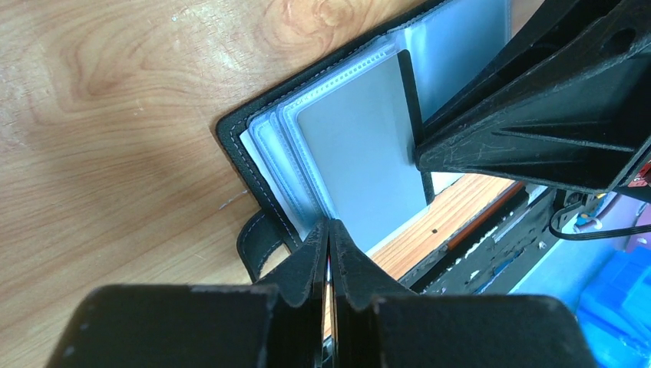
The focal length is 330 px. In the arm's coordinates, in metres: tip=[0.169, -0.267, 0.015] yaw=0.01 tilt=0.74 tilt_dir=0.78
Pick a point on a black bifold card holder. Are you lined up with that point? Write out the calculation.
Black bifold card holder: pixel (319, 139)
Going straight down, the gripper lands at: (317, 217)
Error right in the picture: about -0.007 m
Error up in the picture: about 0.041 m
Picture right, in the arm's axes = (cos(yaw), sin(yaw)) = (cos(0.01), sin(0.01)) = (1.000, 0.010)
Picture up, in the arm's axes = (-sin(yaw), cos(yaw)) = (-0.010, 1.000)
Move = error right * picture right + error up * picture up = -0.007 * (1.000, 0.010) + 0.041 * (-0.010, 1.000) = (-0.007, 0.041) m
New position = tip + move = (0.169, -0.267) + (-0.007, 0.041) = (0.162, -0.226) m
Length of the move = sqrt((-0.007)^2 + 0.041^2) = 0.042 m
Lined up (within 0.02 m)? 0.042 >= 0.02, so no
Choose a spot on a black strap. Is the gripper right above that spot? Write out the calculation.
Black strap: pixel (259, 239)
Going straight down, the gripper lands at: (317, 217)
Error right in the picture: about -0.031 m
Error up in the picture: about 0.000 m
Picture right, in the arm's axes = (cos(yaw), sin(yaw)) = (cos(0.01), sin(0.01)) = (1.000, 0.010)
Picture up, in the arm's axes = (-sin(yaw), cos(yaw)) = (-0.010, 1.000)
Move = error right * picture right + error up * picture up = -0.031 * (1.000, 0.010) + 0.000 * (-0.010, 1.000) = (-0.031, 0.000) m
New position = tip + move = (0.169, -0.267) + (-0.031, 0.000) = (0.138, -0.267) m
Length of the move = sqrt((-0.031)^2 + 0.000^2) = 0.031 m
Lined up (within 0.02 m)? 0.031 >= 0.02, so no
